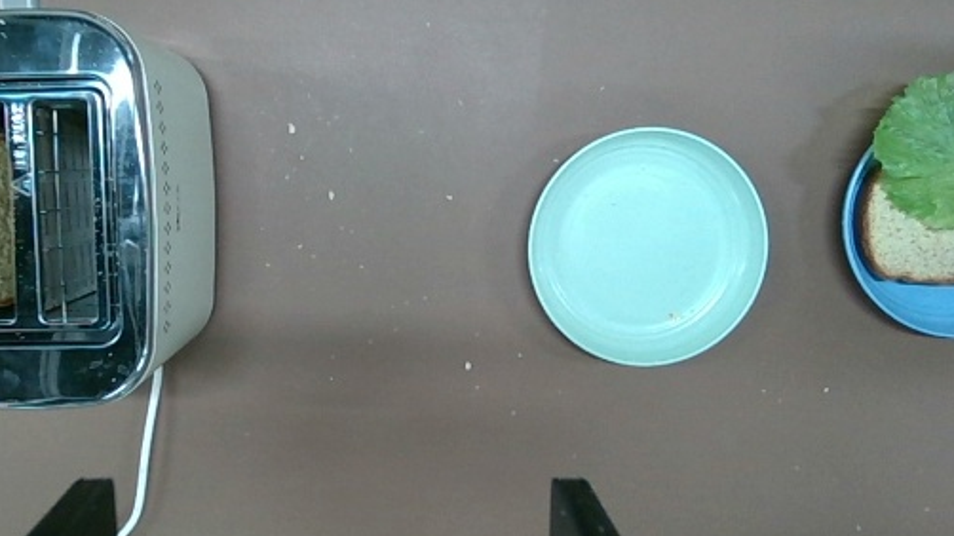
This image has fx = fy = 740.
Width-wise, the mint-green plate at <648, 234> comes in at 7.8 inches.
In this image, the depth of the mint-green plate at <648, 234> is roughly 24.5 inches.
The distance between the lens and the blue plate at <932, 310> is 24.3 inches.
